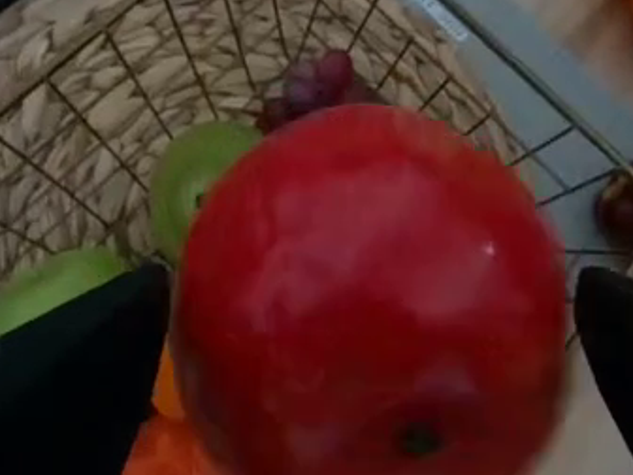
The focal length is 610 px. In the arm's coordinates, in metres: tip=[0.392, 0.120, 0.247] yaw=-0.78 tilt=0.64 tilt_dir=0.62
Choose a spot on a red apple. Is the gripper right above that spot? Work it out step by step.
Red apple: pixel (370, 311)
Where the gripper would land: (384, 300)
Error right in the picture ≈ -0.007 m
Error up in the picture ≈ -0.004 m
Picture right, in the arm's axes = (cos(yaw), sin(yaw)) = (cos(-0.78), sin(-0.78)) = (0.711, -0.703)
Picture up, in the arm's axes = (-sin(yaw), cos(yaw)) = (0.703, 0.711)
Move = error right · picture right + error up · picture up = -0.007 · (0.711, -0.703) + (-0.004) · (0.703, 0.711) = (-0.008, 0.002) m
New position = tip + move = (0.392, 0.120) + (-0.008, 0.002) = (0.384, 0.122) m
Distance to move = √((-0.008)² + 0.002²) = 0.008 m
Lined up (within 0.02 m)? 0.008 < 0.02, so yes
